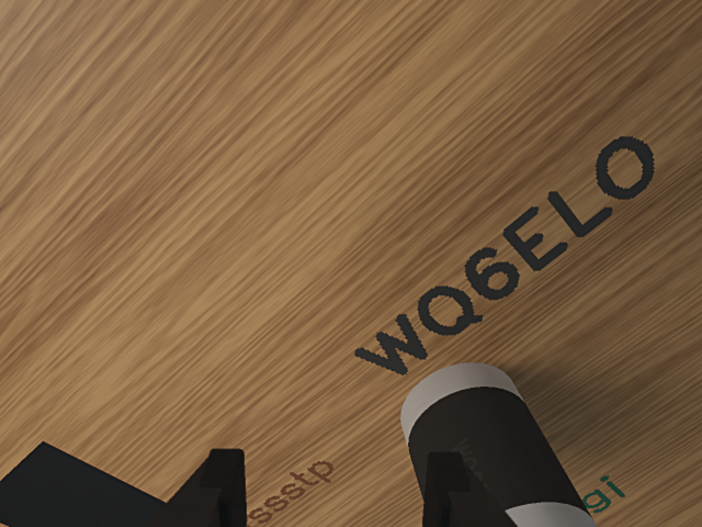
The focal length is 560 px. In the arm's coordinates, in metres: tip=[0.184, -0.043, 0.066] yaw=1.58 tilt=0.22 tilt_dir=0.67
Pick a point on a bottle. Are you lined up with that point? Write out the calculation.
Bottle: at (491, 444)
Spot straight below the gripper: (303, 257)
Error right in the image: about 0.063 m
Error up in the image: about -0.054 m
Image right, in the arm's axes = (cos(yaw), sin(yaw)) = (cos(1.58), sin(1.58)) = (-0.009, 1.000)
Image up, in the arm's axes = (-sin(yaw), cos(yaw)) = (-1.000, -0.009)
Move = error right * image right + error up * image up = 0.063 * (-0.009, 1.000) + (-0.054) * (-1.000, -0.009) = (0.053, 0.063) m
Target = tip + move = (0.184, -0.043) + (0.053, 0.063) = (0.237, 0.020) m
Distance to move = sqrt(0.053^2 + 0.063^2) = 0.082 m
Lined up (within 0.02 m)? 0.082 >= 0.02, so no
